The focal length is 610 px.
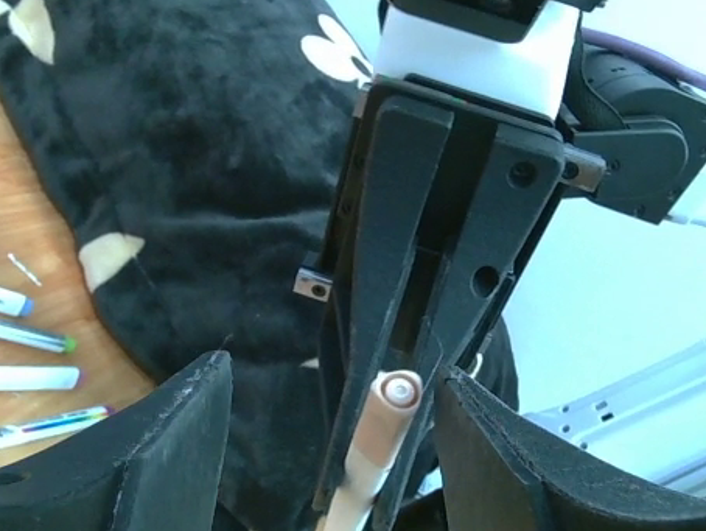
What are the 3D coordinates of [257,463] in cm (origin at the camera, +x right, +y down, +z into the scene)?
(-5.1, 10.5, 31.6)

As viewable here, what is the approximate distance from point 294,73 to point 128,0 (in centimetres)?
12.4

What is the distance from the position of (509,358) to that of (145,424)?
46.5 cm

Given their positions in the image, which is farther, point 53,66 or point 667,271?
point 667,271

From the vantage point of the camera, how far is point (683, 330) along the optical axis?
0.699 metres

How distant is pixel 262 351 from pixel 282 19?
0.258 meters

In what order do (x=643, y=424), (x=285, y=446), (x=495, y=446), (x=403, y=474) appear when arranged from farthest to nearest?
(x=643, y=424)
(x=285, y=446)
(x=403, y=474)
(x=495, y=446)

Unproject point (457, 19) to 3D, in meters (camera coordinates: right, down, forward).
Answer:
(0.030, -0.070, 0.176)

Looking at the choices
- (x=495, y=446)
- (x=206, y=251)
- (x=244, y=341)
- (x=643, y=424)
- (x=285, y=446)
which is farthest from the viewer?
(x=643, y=424)

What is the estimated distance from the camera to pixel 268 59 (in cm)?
42.9

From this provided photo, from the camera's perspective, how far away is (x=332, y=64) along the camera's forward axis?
1.528 feet

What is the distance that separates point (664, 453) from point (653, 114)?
255mm

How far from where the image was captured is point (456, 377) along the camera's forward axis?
0.427 ft

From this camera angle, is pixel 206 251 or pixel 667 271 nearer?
pixel 206 251

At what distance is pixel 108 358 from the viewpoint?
0.379m

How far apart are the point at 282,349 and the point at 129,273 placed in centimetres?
12.2

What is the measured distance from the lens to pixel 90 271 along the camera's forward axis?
15.64 inches

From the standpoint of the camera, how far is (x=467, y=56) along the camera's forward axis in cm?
18.2

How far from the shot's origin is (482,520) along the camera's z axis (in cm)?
9.8

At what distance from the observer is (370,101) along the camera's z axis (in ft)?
0.618

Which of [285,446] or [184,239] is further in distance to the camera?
[184,239]

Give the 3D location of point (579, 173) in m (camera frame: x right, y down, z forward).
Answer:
(0.070, -0.028, 0.191)

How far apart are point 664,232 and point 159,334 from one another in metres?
0.567
